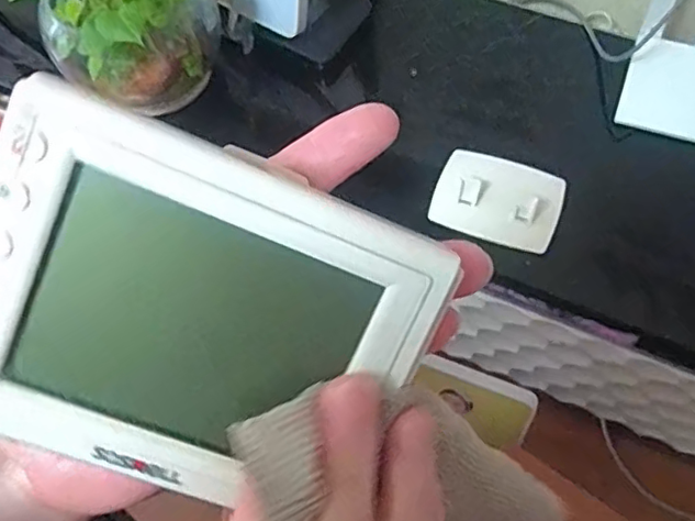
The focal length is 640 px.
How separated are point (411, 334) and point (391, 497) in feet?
0.140

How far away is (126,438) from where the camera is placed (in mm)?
171

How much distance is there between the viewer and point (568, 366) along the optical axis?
2.292ft

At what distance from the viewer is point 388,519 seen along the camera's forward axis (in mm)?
167

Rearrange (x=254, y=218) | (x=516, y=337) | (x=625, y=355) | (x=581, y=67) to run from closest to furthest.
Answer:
(x=254, y=218)
(x=625, y=355)
(x=516, y=337)
(x=581, y=67)

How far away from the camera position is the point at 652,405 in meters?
0.681

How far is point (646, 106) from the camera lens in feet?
2.194

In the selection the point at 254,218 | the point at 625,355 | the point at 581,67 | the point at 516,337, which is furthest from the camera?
the point at 581,67

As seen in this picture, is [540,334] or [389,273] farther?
[540,334]

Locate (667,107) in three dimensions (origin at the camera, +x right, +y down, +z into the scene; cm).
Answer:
(34.4, -16.5, 66.5)

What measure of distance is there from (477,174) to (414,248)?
50.1 centimetres

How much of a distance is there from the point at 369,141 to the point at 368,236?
3.2cm

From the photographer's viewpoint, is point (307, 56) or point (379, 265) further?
point (307, 56)

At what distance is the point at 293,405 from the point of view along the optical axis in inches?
6.32

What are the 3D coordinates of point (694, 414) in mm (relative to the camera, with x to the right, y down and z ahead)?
(367, 164, 653)

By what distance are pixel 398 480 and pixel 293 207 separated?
76 millimetres

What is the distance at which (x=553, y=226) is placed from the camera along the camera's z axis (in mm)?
614

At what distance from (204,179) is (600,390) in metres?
0.667

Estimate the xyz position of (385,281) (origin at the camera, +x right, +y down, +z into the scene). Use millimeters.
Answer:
(10, 5, 162)

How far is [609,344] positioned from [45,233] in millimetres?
574

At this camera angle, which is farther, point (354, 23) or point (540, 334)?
point (354, 23)

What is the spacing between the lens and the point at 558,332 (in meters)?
0.639

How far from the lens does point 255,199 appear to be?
0.156 meters
